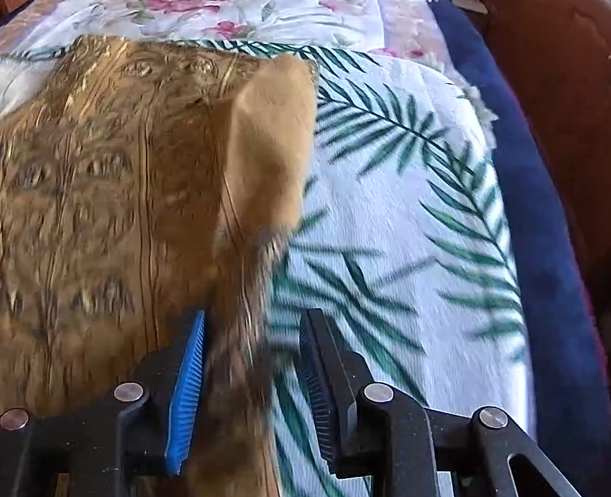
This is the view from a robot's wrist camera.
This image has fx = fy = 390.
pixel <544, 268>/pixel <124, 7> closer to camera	pixel <544, 268>
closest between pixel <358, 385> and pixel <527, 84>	pixel <358, 385>
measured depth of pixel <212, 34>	0.68 metres
